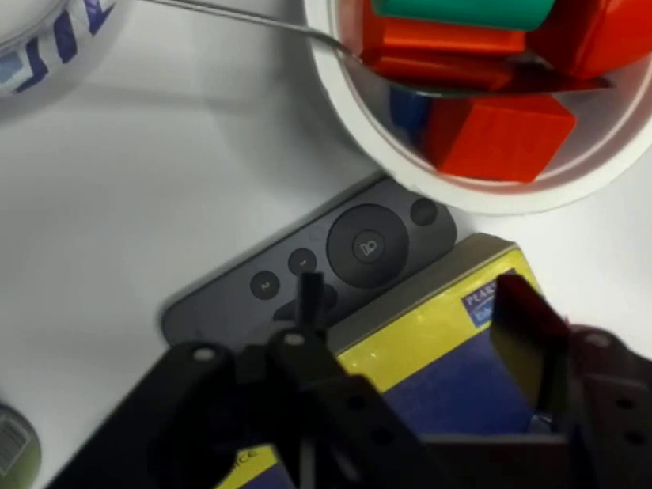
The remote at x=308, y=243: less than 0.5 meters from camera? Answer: Yes.
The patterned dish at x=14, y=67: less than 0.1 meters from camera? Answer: No.
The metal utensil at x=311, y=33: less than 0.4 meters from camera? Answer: Yes.
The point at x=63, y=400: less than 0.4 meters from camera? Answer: Yes.
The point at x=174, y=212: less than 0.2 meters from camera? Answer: No.
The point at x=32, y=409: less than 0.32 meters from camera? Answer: Yes.
